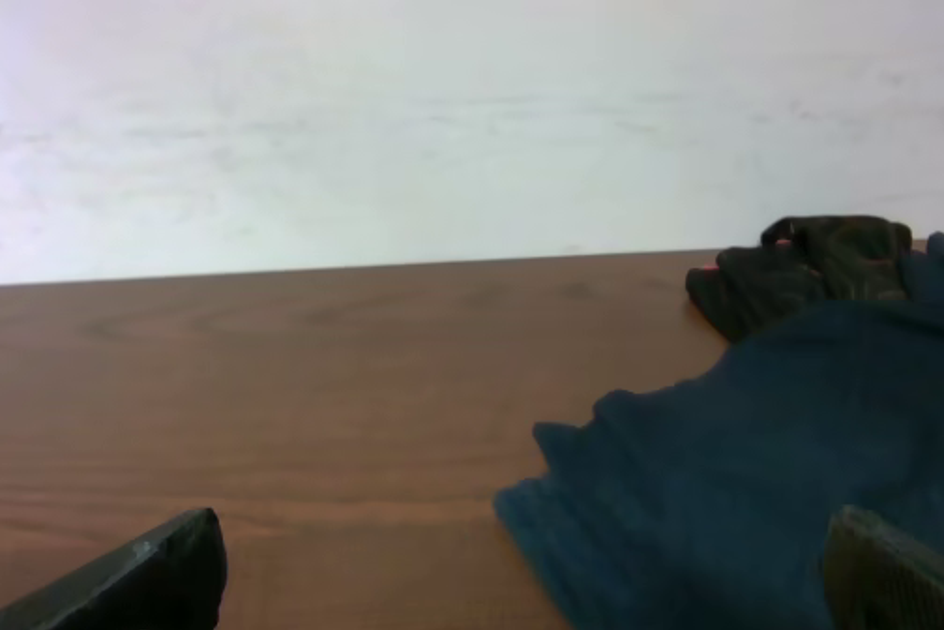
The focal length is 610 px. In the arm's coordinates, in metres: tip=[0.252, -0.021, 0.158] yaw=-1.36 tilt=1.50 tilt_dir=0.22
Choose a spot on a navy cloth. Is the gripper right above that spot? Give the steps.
Navy cloth: at (926, 411)
Where the gripper would land: below the picture
Gap right in the picture ≈ 0.209 m
Gap up in the picture ≈ 0.200 m
Picture right, in the arm's axes = (cos(yaw), sin(yaw)) = (cos(-1.36), sin(-1.36)) = (0.209, -0.978)
Picture up, in the arm's axes = (-sin(yaw), cos(yaw)) = (0.978, 0.209)
Move = gap right * picture right + gap up * picture up = 0.209 * (0.209, -0.978) + 0.200 * (0.978, 0.209) = (0.239, -0.163) m
Goal = tip + move = (0.252, -0.021) + (0.239, -0.163) = (0.491, -0.184) m
Length of the move = sqrt(0.239^2 + (-0.163)^2) = 0.289 m
Lined up (within 0.02 m)? 0.289 >= 0.02, so no
